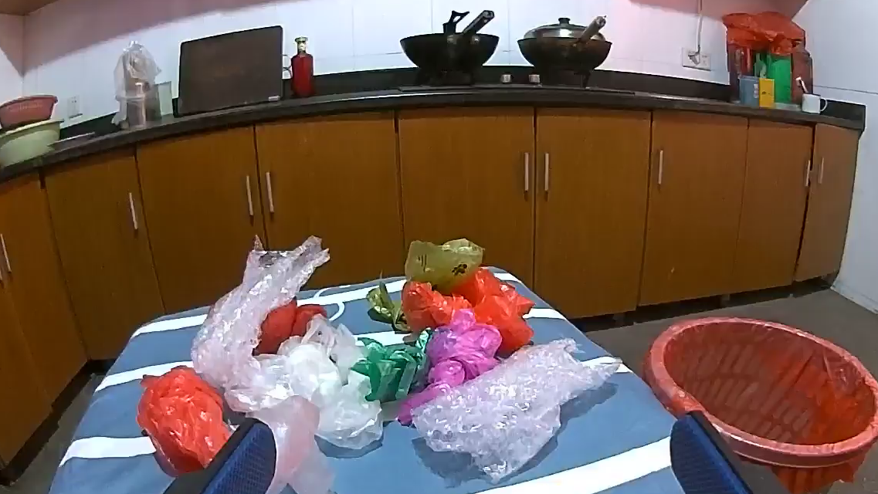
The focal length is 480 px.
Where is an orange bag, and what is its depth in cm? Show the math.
Position in the image: (425, 309)
Endpoints: (403, 309), (457, 295)
Apparent span = √((457 - 403)² + (309 - 295)²) = 56 px
Real span ≈ 5.9 cm
Distance from the camera = focal length × real span / apparent span = 480 × 5.9 / 56 = 50.6 cm
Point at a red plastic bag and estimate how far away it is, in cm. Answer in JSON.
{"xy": [181, 407], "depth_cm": 29.7}
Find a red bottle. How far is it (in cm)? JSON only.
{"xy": [301, 65], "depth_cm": 147.1}
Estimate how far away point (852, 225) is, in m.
1.608
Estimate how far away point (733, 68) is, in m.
1.781
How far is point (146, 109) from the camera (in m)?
1.308
